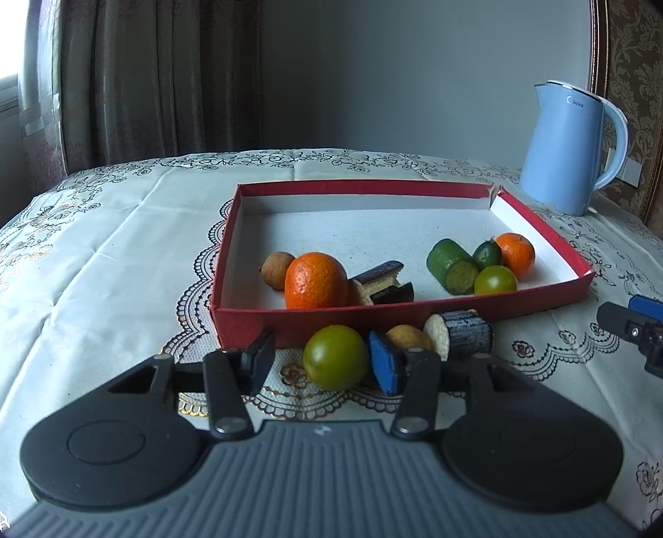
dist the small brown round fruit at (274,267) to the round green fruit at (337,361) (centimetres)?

It's about 9.0 cm.

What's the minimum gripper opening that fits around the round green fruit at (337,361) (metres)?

Just about 0.032 m.

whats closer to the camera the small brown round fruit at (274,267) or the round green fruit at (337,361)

It looks like the round green fruit is nearer.

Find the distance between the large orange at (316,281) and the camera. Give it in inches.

Looks like 6.6 in.

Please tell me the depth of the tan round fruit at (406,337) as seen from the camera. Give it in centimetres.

I'd estimate 15.5 cm.

